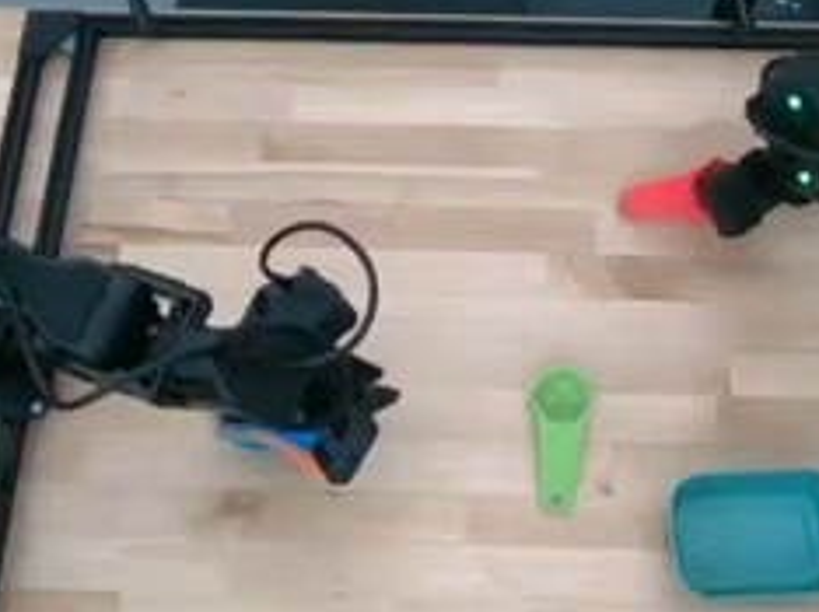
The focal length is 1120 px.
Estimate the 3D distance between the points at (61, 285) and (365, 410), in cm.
22.5
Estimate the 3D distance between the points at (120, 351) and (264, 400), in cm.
10.2
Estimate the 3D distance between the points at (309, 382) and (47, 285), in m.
0.204
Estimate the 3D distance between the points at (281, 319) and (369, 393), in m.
0.094
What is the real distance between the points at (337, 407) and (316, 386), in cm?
4.7
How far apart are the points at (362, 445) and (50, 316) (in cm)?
22.8
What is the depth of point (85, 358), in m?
0.721
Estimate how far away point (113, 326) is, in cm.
72.7
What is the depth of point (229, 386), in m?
0.701
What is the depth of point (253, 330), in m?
0.716
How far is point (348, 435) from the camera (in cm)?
77.9
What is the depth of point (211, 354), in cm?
69.5
